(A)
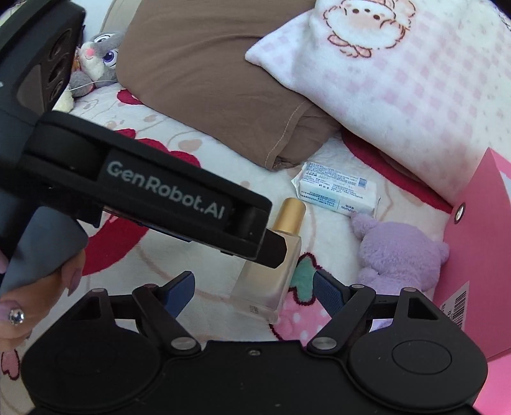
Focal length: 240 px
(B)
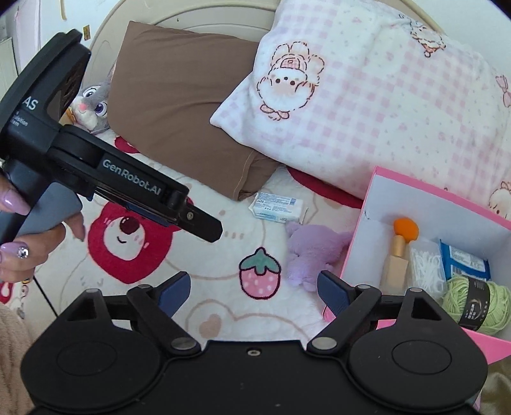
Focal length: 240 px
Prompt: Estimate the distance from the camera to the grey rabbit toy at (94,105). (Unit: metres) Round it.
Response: Estimated at 0.62 m.

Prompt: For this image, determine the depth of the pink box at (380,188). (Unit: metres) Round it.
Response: It's roughly 0.33 m from the lens.

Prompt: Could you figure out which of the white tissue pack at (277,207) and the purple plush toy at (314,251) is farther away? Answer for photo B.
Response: It would be the white tissue pack.

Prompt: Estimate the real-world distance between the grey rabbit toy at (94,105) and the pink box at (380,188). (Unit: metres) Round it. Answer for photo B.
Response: About 0.87 m.

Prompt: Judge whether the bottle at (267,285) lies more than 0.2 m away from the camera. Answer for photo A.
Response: no

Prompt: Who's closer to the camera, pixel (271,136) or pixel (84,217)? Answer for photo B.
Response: I'd say pixel (271,136).

